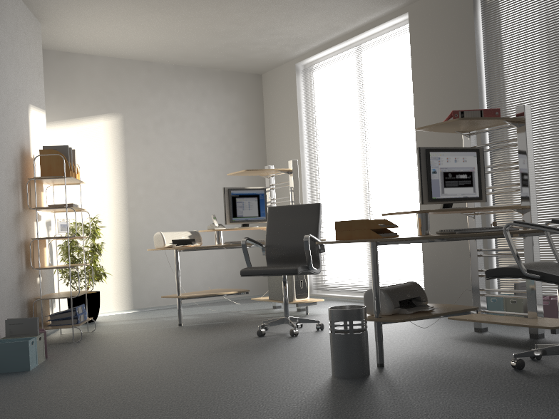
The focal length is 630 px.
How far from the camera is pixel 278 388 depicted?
3.21 metres

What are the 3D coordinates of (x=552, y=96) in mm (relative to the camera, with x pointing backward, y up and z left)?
(-5012, 905, -2188)

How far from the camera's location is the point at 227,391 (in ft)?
10.5

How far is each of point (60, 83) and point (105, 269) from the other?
2132 mm

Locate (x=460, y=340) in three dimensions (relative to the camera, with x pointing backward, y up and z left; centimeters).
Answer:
(-425, -89, -124)

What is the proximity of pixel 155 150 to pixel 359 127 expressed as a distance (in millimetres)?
2488

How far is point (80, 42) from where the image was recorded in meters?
6.95

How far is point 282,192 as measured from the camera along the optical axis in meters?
8.26

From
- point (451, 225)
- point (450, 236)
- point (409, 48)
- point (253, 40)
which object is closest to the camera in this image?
point (450, 236)

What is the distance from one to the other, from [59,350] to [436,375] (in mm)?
3008

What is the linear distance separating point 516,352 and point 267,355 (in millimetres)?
1560

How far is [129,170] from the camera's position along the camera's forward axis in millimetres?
7541

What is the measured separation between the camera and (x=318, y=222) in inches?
208

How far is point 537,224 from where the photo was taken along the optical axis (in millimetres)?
3074

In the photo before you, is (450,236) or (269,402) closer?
(269,402)

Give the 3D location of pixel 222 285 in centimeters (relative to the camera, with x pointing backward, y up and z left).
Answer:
(-809, -97, 73)

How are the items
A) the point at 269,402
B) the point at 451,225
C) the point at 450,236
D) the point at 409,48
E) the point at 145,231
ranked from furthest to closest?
the point at 145,231
the point at 409,48
the point at 451,225
the point at 450,236
the point at 269,402

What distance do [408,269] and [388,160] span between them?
48.1 inches

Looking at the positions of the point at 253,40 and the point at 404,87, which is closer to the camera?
the point at 404,87

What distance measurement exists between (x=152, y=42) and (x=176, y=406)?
501 cm

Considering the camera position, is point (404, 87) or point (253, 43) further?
point (253, 43)

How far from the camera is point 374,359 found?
378cm

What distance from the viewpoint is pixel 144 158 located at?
7.65 meters
